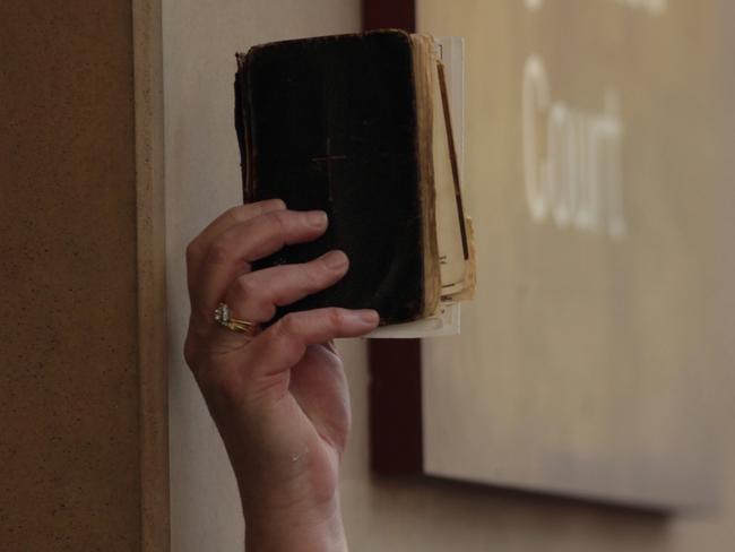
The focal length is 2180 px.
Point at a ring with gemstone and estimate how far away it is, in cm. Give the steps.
Position in the image: (235, 321)
Edge pixels: (215, 311), (259, 333)
Size in pixels = √((259 − 215)² + (333 − 311)²) = 49 px
Real size ≈ 2.1 cm
Distance = focal length × real size ÷ size in pixels = 2180 × 2.1 ÷ 49 = 93.4 cm
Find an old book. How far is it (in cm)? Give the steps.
Position in the image: (362, 164)
Edge pixels: (299, 40), (434, 316)
Size in pixels = √((434 − 299)² + (316 − 40)²) = 307 px
Real size ≈ 13.4 cm
Distance = focal length × real size ÷ size in pixels = 2180 × 13.4 ÷ 307 = 95.2 cm
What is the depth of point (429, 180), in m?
0.944
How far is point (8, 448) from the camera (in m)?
1.002
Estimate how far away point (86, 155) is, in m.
1.001
